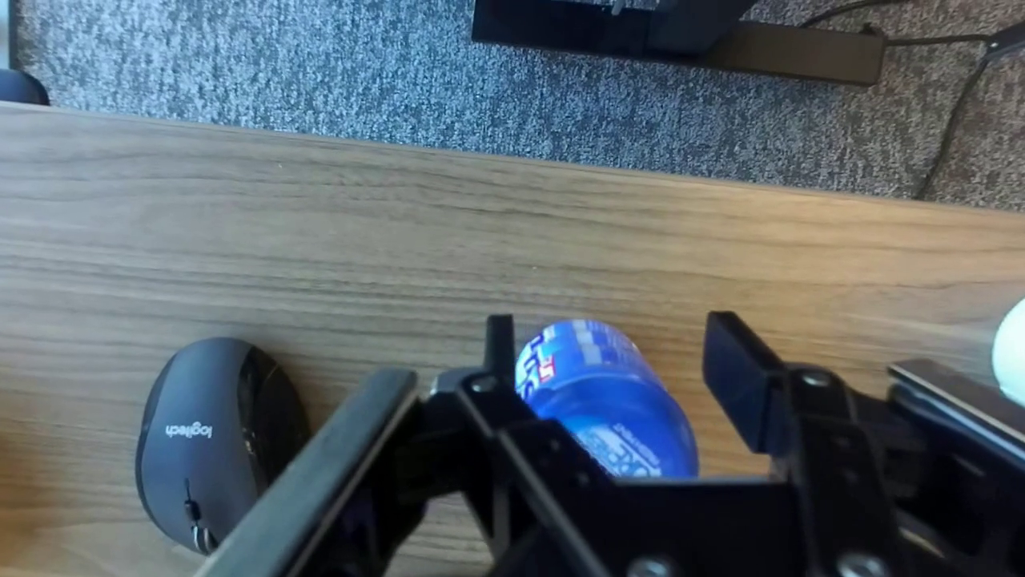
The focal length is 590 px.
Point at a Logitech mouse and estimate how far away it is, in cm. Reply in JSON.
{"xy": [226, 425], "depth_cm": 23.9}
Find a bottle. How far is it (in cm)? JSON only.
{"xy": [588, 385], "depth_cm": 16.6}
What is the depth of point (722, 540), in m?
0.08
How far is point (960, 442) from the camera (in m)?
0.11
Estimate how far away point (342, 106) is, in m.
0.98
